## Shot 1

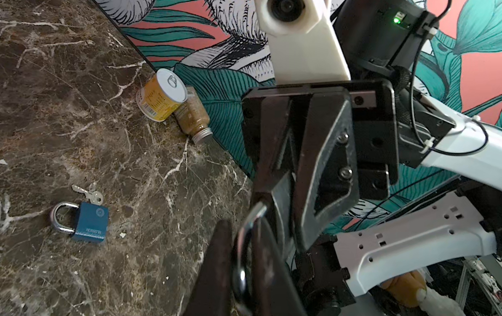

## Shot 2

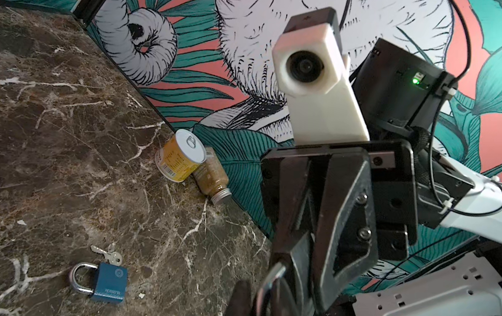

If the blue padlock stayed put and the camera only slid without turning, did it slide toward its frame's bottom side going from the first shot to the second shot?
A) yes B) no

B

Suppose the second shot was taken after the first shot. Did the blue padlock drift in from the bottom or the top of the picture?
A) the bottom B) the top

B

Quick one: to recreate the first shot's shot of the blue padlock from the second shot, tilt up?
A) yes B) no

B

